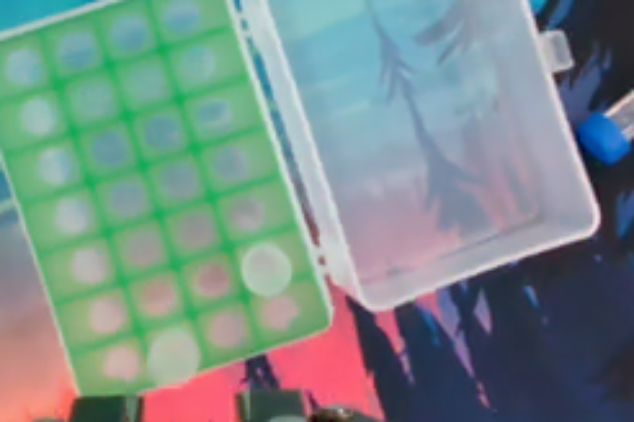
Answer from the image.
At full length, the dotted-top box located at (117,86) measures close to 4.7 inches.
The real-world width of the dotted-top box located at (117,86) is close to 3.3 inches.
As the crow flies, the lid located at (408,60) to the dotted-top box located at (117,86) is 7.1 inches.
